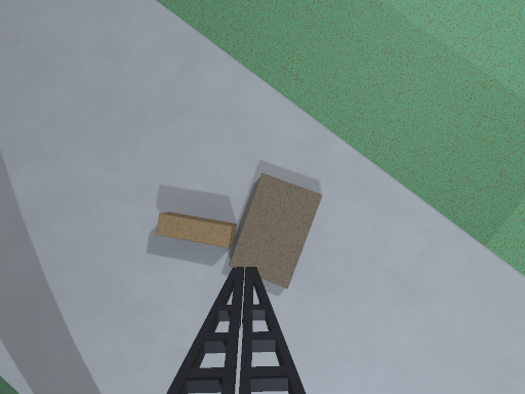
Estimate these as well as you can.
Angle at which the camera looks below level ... 84°
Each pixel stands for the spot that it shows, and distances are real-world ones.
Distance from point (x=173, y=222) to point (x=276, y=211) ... 11.5 centimetres
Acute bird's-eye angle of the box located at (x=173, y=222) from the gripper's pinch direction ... 11°
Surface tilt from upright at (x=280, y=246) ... 90°
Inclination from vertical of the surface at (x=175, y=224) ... 90°
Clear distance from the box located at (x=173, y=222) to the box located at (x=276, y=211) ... 0.5 centimetres
